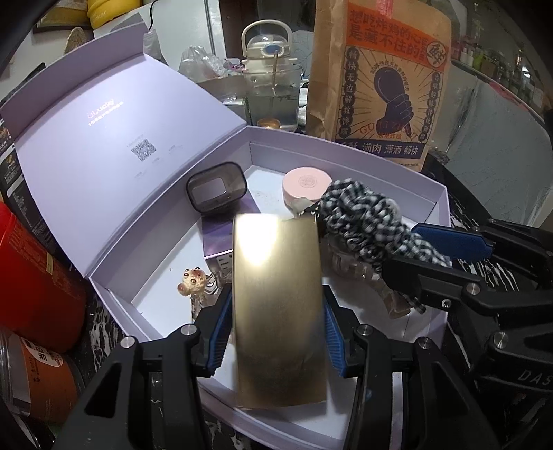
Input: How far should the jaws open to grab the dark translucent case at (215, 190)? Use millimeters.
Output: 45 mm
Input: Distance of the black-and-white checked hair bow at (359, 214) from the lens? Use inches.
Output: 4.3 in
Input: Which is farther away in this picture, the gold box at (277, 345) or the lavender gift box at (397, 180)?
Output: The lavender gift box
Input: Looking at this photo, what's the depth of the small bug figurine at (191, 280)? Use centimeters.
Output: 13.3 cm
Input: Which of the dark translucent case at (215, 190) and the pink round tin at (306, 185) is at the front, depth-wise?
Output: The dark translucent case
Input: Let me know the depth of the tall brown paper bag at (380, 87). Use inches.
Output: 6.2 in
